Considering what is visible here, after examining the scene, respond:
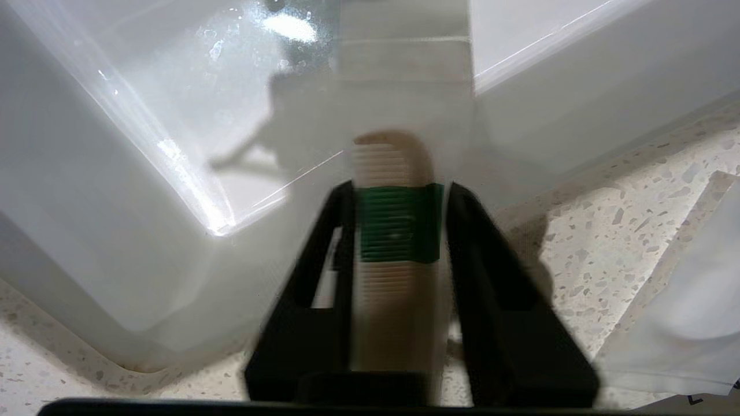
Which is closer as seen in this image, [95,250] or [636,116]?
[636,116]

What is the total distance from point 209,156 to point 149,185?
0.040 metres

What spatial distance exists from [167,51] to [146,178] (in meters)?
0.077

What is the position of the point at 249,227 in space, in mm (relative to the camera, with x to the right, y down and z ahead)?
(-83, 11, 255)

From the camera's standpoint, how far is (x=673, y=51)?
16.1 cm

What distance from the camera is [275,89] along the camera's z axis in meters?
0.235

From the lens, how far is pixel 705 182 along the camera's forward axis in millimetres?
123

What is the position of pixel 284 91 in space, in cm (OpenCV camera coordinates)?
(-5.5, -7.5, 23.6)

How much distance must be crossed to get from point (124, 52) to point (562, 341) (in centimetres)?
25.7

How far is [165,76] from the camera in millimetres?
224

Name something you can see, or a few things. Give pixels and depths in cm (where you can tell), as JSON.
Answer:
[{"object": "white disc", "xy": [688, 301], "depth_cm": 14.0}, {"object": "basin", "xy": [144, 173], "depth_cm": 22.9}, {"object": "green band", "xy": [399, 225]}]

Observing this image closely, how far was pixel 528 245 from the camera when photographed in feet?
0.434

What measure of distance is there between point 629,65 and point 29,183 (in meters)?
0.273

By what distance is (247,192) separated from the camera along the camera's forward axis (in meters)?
0.255

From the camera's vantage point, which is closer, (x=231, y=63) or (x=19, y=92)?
(x=19, y=92)

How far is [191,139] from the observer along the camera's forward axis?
23.9 cm

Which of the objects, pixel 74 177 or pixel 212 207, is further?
pixel 212 207

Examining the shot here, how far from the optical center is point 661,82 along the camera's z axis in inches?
5.85
